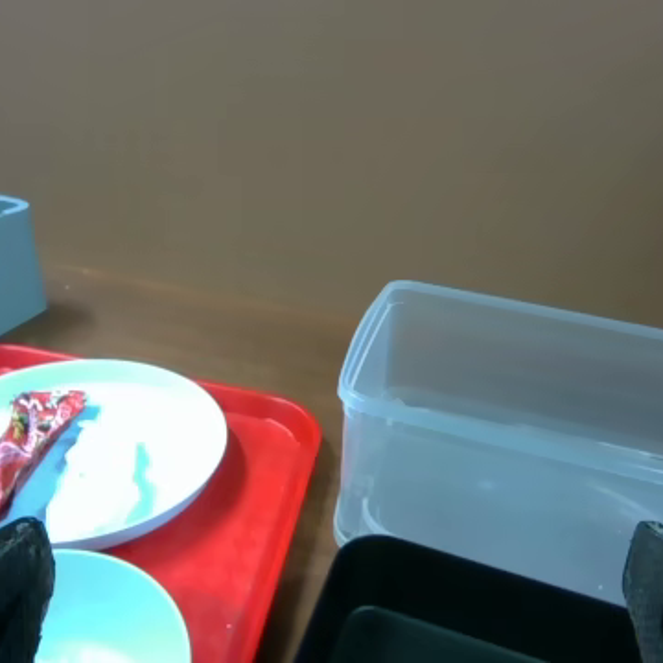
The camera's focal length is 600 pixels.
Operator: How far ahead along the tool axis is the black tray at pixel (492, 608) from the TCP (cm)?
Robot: Around 13.6 cm
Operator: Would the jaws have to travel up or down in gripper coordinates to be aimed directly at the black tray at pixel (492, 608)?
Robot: Down
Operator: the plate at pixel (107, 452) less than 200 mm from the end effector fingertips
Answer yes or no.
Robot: No
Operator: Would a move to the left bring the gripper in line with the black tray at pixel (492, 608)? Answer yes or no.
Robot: No
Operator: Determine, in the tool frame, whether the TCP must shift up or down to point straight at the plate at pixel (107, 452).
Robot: Down
